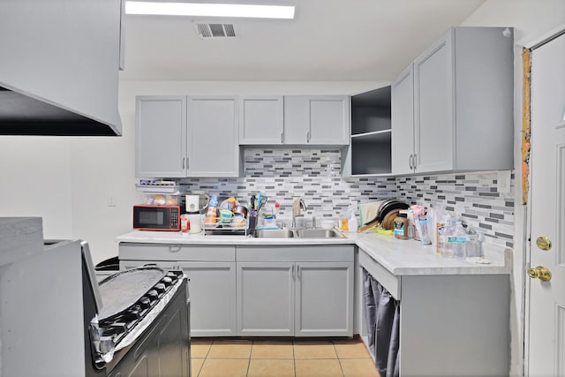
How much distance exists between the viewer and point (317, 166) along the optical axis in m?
3.33

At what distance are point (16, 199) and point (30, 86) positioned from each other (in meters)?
2.50

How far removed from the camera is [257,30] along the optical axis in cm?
224

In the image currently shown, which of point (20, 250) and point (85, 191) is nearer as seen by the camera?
point (20, 250)

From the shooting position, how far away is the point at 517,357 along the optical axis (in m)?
1.69

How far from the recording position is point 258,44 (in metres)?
2.46

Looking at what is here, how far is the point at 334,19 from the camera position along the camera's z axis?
82.7 inches

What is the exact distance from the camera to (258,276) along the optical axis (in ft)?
8.68

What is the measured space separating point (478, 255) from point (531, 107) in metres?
0.88

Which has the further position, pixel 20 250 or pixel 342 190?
pixel 342 190

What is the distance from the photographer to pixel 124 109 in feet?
10.8

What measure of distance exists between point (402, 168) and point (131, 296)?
2.03m

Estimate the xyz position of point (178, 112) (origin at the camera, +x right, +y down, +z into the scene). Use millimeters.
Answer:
(-978, -716, 2969)

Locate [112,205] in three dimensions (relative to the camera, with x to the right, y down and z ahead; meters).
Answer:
(-1.77, 0.18, 3.29)

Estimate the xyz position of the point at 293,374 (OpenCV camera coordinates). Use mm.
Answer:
(79, 1327, 2242)

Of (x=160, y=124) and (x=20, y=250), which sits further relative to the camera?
(x=160, y=124)

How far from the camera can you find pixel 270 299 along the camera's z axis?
2.65 m

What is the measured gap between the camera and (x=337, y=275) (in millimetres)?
2631

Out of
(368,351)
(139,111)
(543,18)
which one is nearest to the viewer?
(543,18)

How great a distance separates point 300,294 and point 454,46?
2.06 m

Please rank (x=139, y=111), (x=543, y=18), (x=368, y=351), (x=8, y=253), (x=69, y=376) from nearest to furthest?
(x=8, y=253) → (x=69, y=376) → (x=543, y=18) → (x=368, y=351) → (x=139, y=111)

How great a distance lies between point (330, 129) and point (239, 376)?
219 cm

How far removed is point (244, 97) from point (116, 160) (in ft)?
4.98
